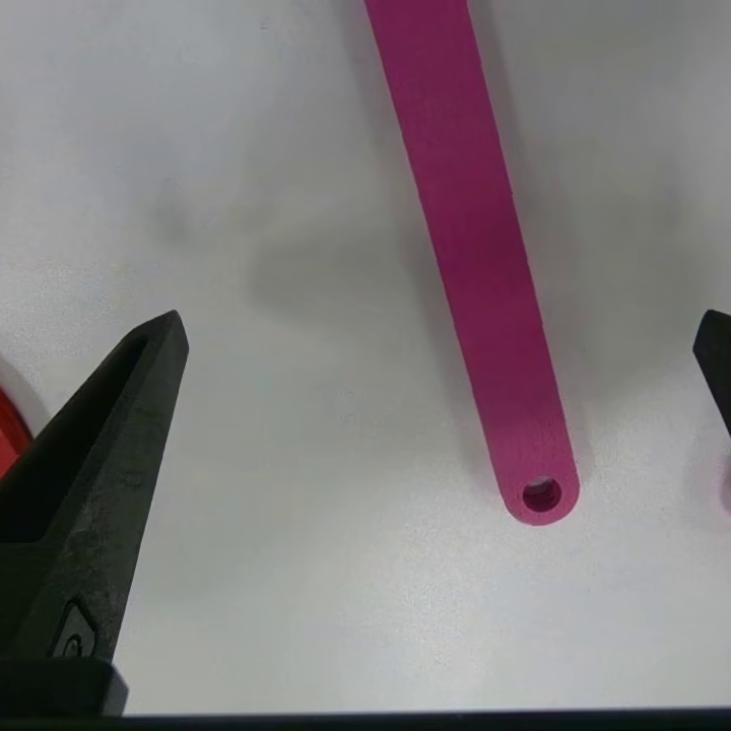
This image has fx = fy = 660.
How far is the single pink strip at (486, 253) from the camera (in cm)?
13.3
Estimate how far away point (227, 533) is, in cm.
16.0
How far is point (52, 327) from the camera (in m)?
0.143
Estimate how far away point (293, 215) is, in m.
0.137
